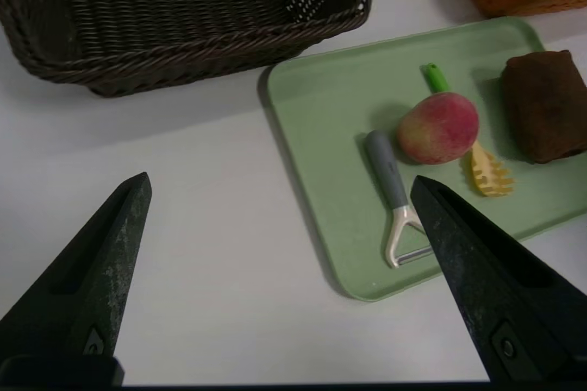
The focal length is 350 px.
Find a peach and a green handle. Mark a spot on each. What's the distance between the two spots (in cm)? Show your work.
Peach: pixel (438, 129), depth ≈ 33.3 cm
Green handle: pixel (433, 74), depth ≈ 41.2 cm
Difference in the image plane ≈ 8.9 cm
Depth difference = 41.2 - 33.3 = 7.9 cm
Total distance = √(difference in the image plane² + depth difference²) = √(8.9² + 7.9²) = 11.9 cm
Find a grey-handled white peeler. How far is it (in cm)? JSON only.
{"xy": [378, 145], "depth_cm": 36.5}
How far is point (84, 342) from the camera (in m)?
0.071
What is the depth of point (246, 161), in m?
0.361
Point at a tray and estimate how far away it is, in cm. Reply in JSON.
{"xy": [344, 93], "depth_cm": 39.9}
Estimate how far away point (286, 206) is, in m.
0.355
